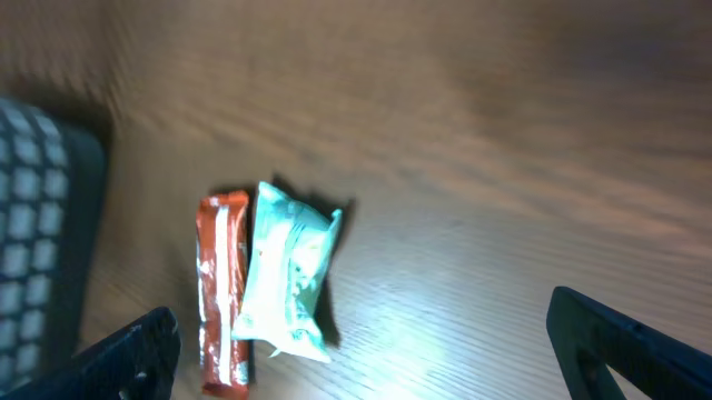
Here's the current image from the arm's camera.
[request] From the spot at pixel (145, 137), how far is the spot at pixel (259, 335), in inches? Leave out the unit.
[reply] 8.8
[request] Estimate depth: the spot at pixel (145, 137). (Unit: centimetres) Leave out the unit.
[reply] 34.6
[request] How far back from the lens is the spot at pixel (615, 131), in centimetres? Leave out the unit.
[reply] 20.8
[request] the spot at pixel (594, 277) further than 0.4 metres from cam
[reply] Nope.
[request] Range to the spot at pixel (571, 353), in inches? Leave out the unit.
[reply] 3.2
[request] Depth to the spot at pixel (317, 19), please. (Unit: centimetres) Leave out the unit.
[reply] 27.5
